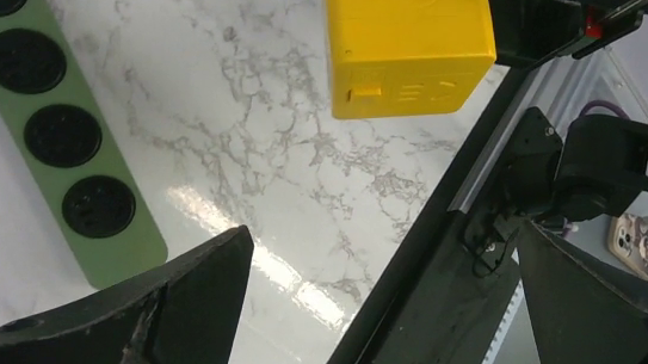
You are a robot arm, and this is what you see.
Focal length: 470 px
toward the green power strip, the camera-relative depth direction for the yellow cube located at (411, 37): farther
direction to move the yellow cube located at (411, 37) to reach the green power strip, left or right: left
